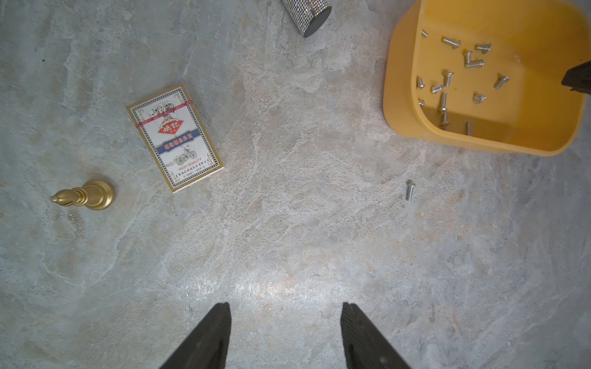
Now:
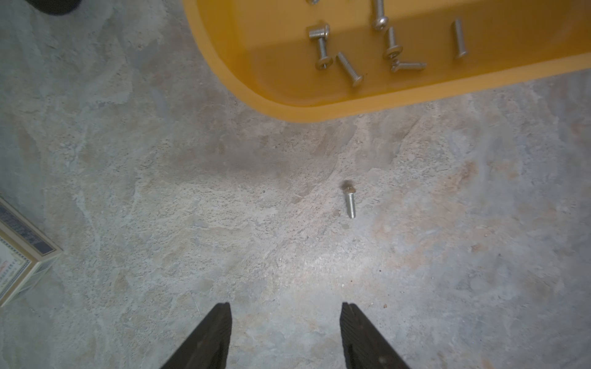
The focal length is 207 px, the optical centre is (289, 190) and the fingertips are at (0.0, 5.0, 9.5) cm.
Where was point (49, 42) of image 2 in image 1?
[283, 44]
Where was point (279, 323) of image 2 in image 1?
[350, 262]
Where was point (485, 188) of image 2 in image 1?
[467, 205]
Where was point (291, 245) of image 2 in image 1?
[372, 209]
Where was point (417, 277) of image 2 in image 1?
[430, 248]
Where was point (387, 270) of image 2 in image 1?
[417, 240]
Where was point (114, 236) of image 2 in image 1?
[268, 169]
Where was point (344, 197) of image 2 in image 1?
[406, 188]
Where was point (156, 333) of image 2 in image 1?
[265, 251]
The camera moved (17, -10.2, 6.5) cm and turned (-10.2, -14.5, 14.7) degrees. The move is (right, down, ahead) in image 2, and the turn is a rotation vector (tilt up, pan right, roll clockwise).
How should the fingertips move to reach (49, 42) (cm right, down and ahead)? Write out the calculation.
Same point in image 1: (283, 44)
Lens distortion: small
With the camera's turn undone = (283, 44) rotated by (10.2, 14.5, -14.7) degrees = (290, -19)
Parallax in x = 290 - 49 = 241 px
Pixels from centre = 290 - 289 = 1 px
Depth = (focal length · move right - pixels from centre · move ahead) / parallax = (207 · 17 - 1 · 6.5) / 241 = (3519 - 6.5) / 241 = 3512.5 / 241 = 14.6 cm
Right of the camera ≈ -17.0 cm
Down from the camera ≈ -9.9 cm
From the fingertips = (right, down, depth) - fingertips = (-17.0, -9.9, 14.6) - (0.0, 5.0, 9.5) = (-17.0, -14.9, 5.1) cm
Would the fingertips close on that exact spot? no
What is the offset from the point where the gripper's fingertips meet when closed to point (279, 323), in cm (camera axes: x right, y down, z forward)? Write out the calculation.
Same point in image 1: (350, 262)
Lens distortion: small
With the camera's turn undone = (350, 262) rotated by (10.2, 14.5, -14.7) degrees = (422, 203)
Parallax in x = 422 - 279 = 143 px
Pixels from centre = 422 - 289 = 133 px
Depth = (focal length · move right - pixels from centre · move ahead) / parallax = (207 · 17 - 133 · 6.5) / 143 = (3519 - 864.5) / 143 = 2654.5 / 143 = 18.6 cm
Right of the camera ≈ -0.9 cm
Down from the camera ≈ 11.2 cm
From the fingertips = (right, down, depth) - fingertips = (-0.9, 11.2, 18.6) - (0.0, 5.0, 9.5) = (-0.9, 6.2, 9.1) cm
Would the fingertips close on that exact spot? no
